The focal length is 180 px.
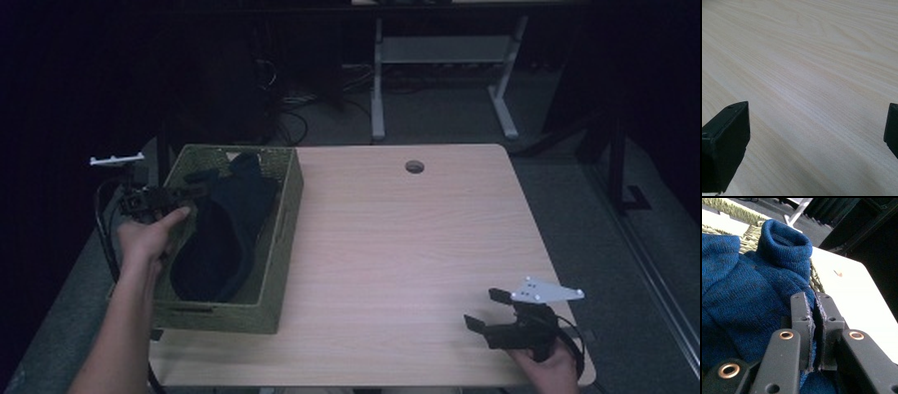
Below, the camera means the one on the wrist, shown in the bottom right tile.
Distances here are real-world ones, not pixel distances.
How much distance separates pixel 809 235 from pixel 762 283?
2160 mm

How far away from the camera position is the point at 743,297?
134 millimetres

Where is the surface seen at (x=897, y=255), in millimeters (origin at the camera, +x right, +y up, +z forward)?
(791, 329, 1458)

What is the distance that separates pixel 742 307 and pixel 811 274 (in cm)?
16.5

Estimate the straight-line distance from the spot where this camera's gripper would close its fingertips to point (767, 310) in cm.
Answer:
3.6

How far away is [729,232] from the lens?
270 mm

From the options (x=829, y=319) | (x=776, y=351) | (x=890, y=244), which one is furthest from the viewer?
(x=890, y=244)

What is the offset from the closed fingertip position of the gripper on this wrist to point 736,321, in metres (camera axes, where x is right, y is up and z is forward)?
(-0.052, -0.011, 0.011)

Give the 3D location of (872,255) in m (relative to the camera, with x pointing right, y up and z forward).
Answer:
(0.658, 0.365, 1.616)

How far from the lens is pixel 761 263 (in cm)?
16.8

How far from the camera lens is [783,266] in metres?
0.160

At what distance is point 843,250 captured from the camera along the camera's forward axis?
1.762m

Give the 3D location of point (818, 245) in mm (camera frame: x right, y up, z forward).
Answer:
(222, 612, 2169)

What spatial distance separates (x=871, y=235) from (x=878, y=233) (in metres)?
0.061

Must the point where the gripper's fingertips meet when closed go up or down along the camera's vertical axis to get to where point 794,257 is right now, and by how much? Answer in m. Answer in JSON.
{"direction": "up", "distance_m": 0.042}

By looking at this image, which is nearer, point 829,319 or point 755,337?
point 829,319

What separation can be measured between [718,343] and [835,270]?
49.8cm

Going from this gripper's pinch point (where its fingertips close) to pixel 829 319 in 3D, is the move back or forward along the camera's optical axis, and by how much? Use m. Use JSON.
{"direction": "back", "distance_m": 0.028}

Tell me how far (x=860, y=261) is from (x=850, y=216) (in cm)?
41.7

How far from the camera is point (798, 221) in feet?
7.150

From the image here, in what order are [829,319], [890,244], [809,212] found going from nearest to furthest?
[829,319], [890,244], [809,212]

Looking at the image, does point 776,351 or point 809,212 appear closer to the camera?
point 776,351

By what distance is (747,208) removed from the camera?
0.261 meters

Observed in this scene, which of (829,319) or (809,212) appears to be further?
(809,212)

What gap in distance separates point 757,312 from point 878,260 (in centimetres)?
164.6

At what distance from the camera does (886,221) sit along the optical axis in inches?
60.98

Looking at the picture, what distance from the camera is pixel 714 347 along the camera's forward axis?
0.135 meters
